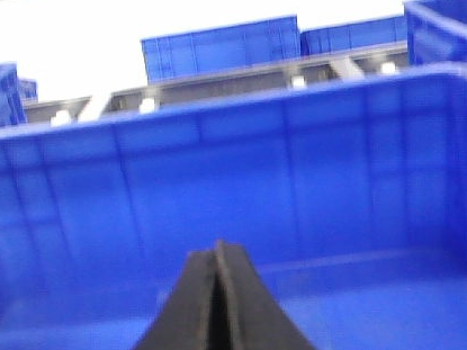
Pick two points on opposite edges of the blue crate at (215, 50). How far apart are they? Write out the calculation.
Physical span ≈ 38.2 cm
Edge pixels: (145, 61), (298, 37)
Apparent span = √((298 - 145)² + (61 - 37)²) = 155 px
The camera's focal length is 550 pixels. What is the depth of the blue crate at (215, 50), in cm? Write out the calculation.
Depth = focal length · physical span / apparent span = 550 · 38.2 / 155 = 135.5 cm
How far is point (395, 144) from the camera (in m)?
0.439
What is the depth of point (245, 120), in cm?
43.5
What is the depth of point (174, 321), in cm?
8.5
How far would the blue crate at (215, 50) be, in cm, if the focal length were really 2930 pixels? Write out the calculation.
Depth = focal length · physical span / apparent span = 2930 · 38.2 / 155 = 722.1 cm
